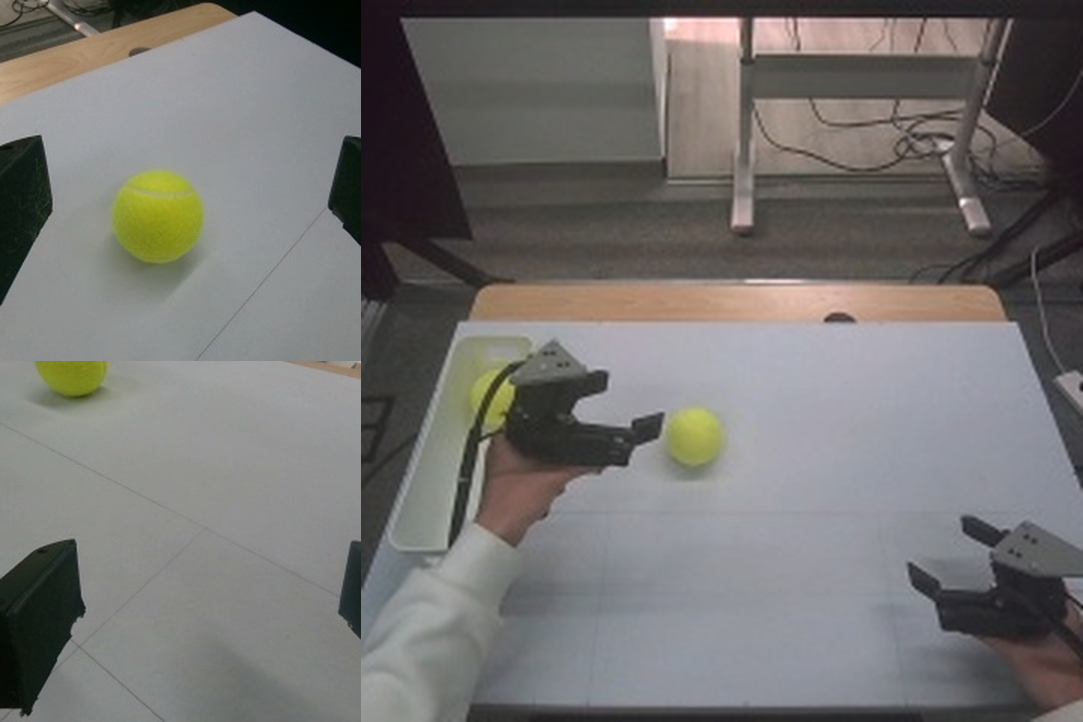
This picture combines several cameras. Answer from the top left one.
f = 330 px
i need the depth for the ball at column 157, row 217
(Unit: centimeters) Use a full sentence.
Relative to the camera, the ball at column 157, row 217 sits at a depth of 20.8 centimeters.

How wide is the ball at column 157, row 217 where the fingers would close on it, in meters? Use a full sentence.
The ball at column 157, row 217 has a width of 0.062 meters.

